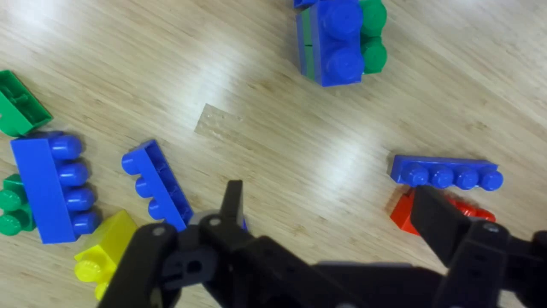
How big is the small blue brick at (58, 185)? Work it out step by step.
True span ≈ 12.9 cm
Opposite edges: (42, 132), (76, 240)
Span in the image = √((76 - 42)² + (240 - 132)²) = 113 px
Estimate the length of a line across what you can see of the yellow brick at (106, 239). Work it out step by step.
True span ≈ 9.1 cm
Opposite edges: (85, 282), (121, 210)
Span in the image = √((121 - 85)² + (282 - 210)²) = 80 px
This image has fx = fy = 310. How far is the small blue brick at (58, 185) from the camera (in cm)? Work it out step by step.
Depth = focal length × true span / span in the image = 310 × 12.9 / 113 = 35.4 cm
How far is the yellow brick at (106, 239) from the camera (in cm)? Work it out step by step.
Depth = focal length × true span / span in the image = 310 × 9.1 / 80 = 35.3 cm
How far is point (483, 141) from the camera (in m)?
0.402
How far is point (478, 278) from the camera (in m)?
0.082
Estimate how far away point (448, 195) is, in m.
0.423
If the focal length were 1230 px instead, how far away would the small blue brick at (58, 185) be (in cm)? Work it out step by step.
Depth = focal length × true span / span in the image = 1230 × 12.9 / 113 = 140.4 cm
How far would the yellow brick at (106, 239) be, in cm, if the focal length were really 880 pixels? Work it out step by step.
Depth = focal length × true span / span in the image = 880 × 9.1 / 80 = 100.1 cm
